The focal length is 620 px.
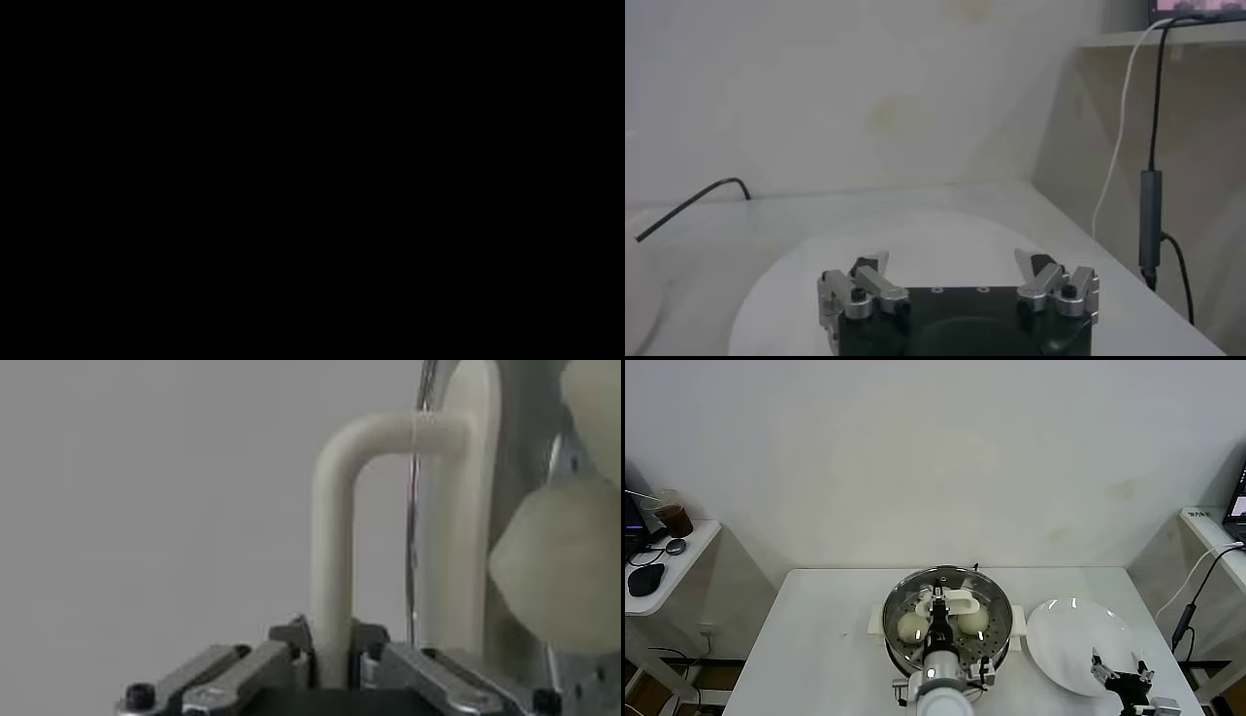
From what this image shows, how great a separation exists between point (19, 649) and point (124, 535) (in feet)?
0.457

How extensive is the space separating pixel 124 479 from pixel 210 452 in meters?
0.075

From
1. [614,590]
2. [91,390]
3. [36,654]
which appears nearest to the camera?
[614,590]

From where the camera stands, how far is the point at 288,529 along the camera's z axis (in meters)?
0.530

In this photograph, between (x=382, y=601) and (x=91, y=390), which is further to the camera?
(x=382, y=601)

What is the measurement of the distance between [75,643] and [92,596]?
0.046 m

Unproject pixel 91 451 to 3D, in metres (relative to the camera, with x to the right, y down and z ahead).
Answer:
(-0.181, -0.072, 0.500)

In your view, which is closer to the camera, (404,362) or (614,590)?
(614,590)

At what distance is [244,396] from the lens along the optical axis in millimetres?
496

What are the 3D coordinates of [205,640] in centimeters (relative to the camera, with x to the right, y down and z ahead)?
(-9.3, 8.8, 55.1)

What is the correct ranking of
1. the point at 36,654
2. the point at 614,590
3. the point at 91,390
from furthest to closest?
the point at 36,654, the point at 91,390, the point at 614,590

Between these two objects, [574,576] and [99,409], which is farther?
[99,409]

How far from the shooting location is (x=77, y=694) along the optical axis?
1.826 ft

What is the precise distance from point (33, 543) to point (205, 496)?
151 mm

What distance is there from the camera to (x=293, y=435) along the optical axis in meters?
0.508

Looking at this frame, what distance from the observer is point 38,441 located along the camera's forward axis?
0.496 meters

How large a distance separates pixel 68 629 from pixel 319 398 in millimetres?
293

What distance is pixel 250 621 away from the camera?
0.550 m

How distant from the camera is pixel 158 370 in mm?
486

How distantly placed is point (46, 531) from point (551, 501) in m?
0.416

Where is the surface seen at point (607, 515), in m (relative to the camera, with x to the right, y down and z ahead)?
(0.116, -0.009, 0.242)

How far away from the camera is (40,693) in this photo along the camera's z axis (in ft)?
1.816

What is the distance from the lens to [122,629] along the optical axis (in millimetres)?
544
